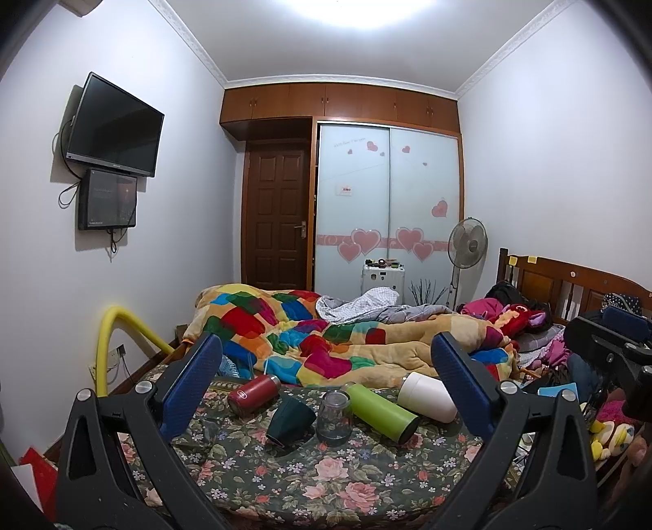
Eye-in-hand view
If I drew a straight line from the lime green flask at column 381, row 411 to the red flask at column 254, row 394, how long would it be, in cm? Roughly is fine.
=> 26 centimeters.
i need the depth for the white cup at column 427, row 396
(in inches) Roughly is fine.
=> 17 inches.
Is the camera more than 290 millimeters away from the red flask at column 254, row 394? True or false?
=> True.
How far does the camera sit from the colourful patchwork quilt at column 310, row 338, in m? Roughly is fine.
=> 0.92 meters.
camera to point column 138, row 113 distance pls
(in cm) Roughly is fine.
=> 92 centimeters.
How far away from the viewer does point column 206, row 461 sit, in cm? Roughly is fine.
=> 30 centimeters.
